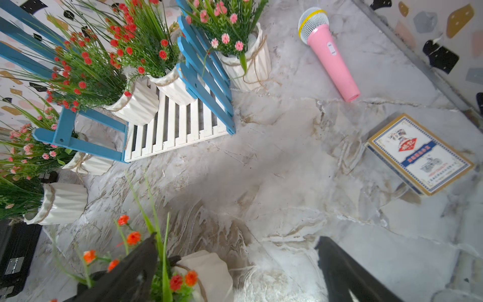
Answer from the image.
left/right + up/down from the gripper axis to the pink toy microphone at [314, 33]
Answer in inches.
Right: 5.1 in / up: 4.9 in.
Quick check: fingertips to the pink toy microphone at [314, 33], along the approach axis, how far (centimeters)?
About 28.5 cm.
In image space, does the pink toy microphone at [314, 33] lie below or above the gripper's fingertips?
Above.
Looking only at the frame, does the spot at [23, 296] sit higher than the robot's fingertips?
No.
